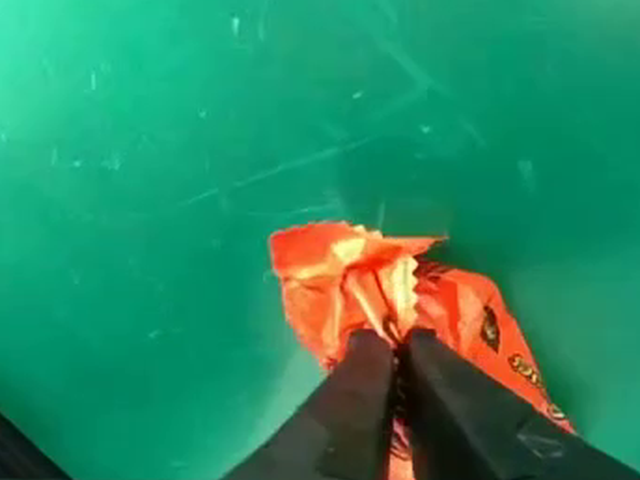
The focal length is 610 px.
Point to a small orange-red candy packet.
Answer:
(459, 331)

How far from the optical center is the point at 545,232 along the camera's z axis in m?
0.122

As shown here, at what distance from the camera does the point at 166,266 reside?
0.151 m

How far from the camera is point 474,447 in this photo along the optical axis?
2.54 inches

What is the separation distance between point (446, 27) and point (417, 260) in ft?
0.154

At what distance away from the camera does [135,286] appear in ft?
0.512

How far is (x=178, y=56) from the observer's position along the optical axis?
132 mm

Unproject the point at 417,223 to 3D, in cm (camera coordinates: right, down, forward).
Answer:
(2.1, -0.4, 13.0)

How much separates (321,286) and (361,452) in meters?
0.058

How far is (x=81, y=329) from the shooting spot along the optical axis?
166mm

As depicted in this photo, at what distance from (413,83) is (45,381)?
135 mm

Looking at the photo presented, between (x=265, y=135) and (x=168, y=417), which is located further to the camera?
(x=168, y=417)

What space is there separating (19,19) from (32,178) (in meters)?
0.037

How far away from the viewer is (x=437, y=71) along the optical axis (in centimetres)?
11.8

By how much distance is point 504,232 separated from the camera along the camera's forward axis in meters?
0.125

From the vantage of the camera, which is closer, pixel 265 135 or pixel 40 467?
pixel 265 135

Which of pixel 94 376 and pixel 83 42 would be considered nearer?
pixel 83 42

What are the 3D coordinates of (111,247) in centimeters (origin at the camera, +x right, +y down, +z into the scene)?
(-5.2, 0.2, 15.4)
